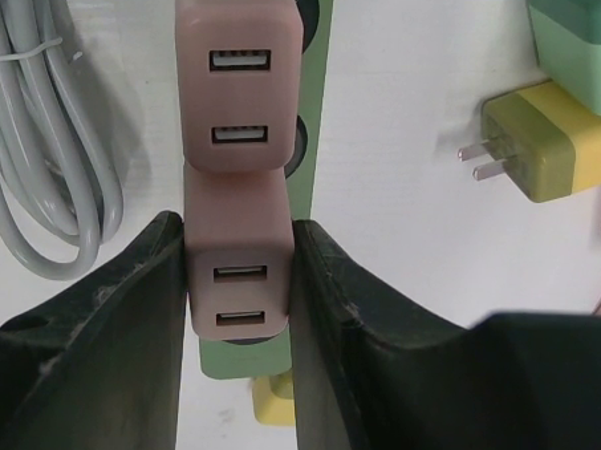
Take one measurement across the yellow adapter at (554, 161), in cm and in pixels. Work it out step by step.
True size ≈ 3.8 cm
Edges: (544, 200), (571, 99)
Size in the image = sqrt((571 - 544)^2 + (200 - 99)^2) = 105 px
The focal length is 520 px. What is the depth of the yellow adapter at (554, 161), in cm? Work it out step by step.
Distance from the camera = focal length * true size / size in the image = 520 * 3.8 / 105 = 18.8 cm
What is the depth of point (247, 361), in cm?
24.5
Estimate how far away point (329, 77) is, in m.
0.196
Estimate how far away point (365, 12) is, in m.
0.182
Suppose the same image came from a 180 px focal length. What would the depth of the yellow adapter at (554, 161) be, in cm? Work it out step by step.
Distance from the camera = focal length * true size / size in the image = 180 * 3.8 / 105 = 6.5 cm
